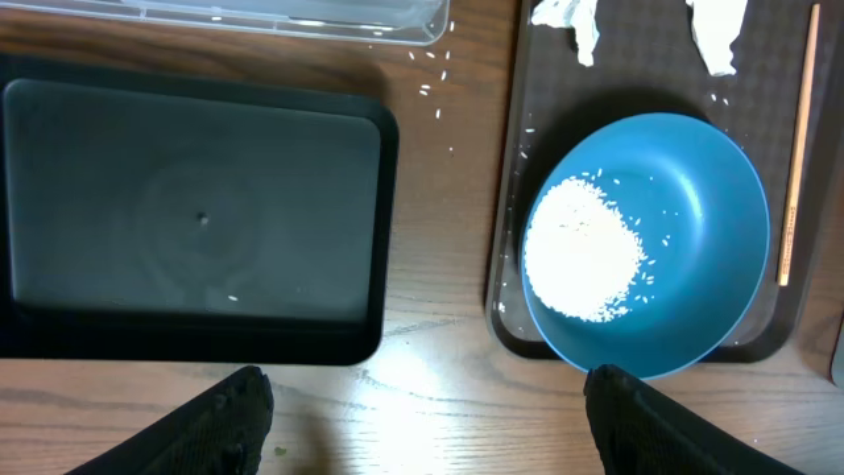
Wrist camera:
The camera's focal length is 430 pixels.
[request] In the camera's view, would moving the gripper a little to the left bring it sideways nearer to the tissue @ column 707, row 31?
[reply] no
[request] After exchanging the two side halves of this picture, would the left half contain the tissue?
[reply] yes
